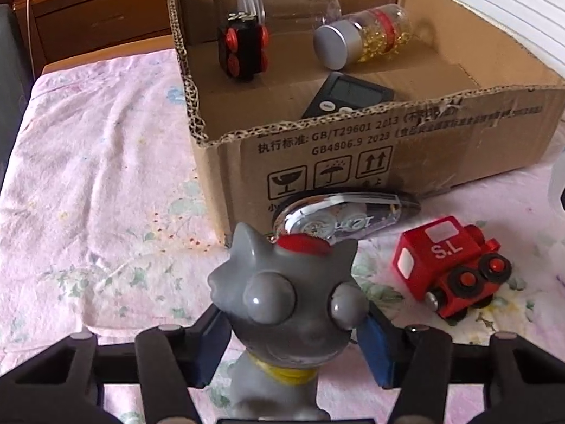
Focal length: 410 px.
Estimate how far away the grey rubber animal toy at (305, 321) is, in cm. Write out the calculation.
True size ≈ 4.2 cm
Edges: (230, 320), (359, 323)
Size in the image = √((359 − 230)² + (323 − 320)²) = 129 px
Depth = focal length × true size / size in the image = 410 × 4.2 / 129 = 13.3 cm
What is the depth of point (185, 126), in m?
0.30
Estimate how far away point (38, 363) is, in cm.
7.3
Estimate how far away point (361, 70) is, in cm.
32.7
